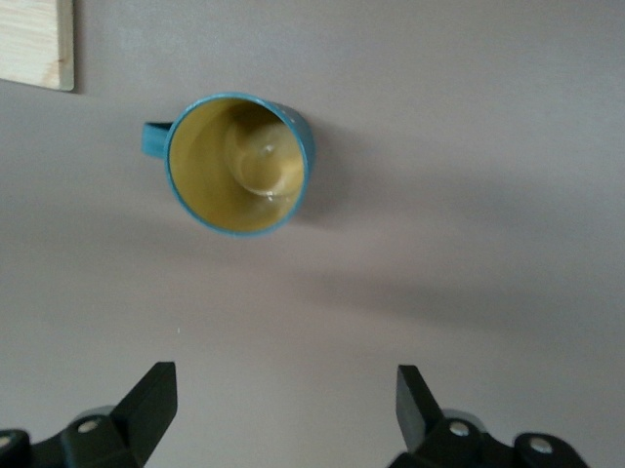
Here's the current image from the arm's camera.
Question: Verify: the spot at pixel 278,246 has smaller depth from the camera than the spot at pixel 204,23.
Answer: No

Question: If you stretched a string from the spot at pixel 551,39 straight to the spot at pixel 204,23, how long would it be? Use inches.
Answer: Around 9.9 inches

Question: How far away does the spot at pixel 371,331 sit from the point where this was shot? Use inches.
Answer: Around 13.8 inches

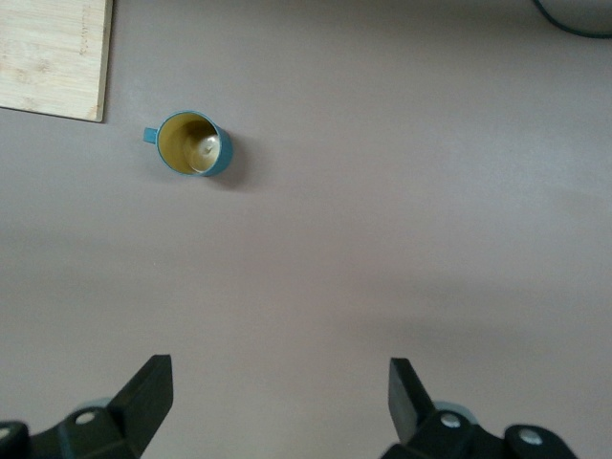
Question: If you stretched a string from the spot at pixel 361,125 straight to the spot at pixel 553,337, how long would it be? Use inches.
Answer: Around 18.2 inches

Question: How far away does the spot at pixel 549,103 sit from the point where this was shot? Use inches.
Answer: Around 21.8 inches

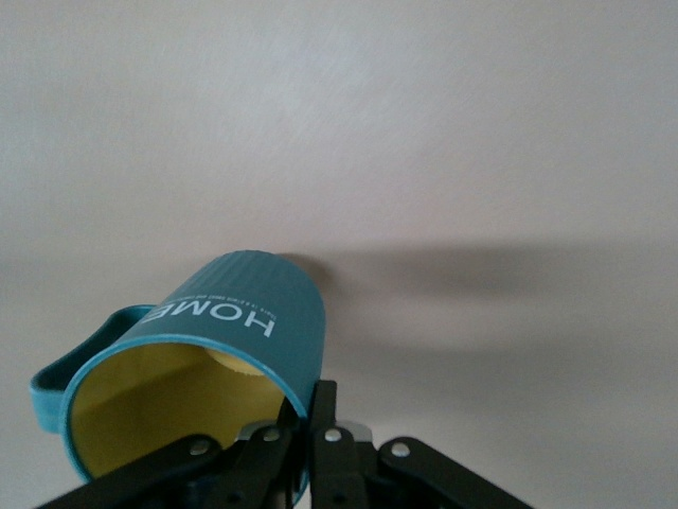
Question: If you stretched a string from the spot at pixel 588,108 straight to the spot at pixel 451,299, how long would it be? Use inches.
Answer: Around 4.9 inches

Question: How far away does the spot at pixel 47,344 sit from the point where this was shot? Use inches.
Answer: Around 11.3 inches

